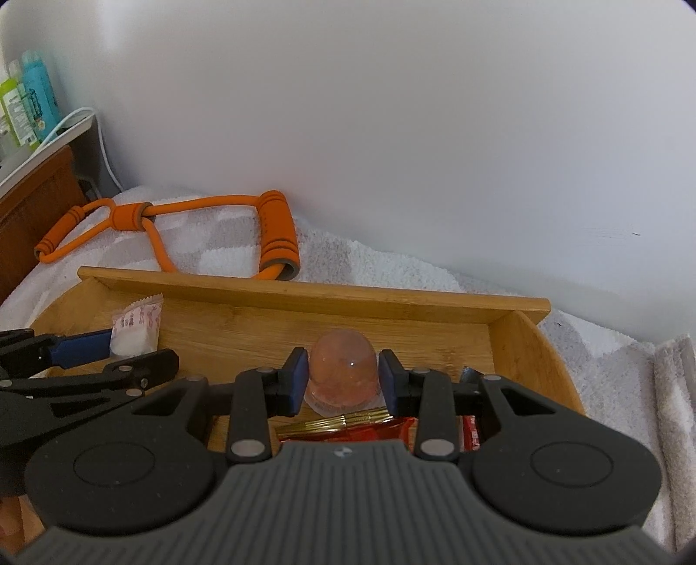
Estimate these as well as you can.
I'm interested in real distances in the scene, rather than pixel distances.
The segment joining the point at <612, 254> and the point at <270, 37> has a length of 311mm.
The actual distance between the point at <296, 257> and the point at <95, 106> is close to 478mm.
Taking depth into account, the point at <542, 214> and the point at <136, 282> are 304mm apart.
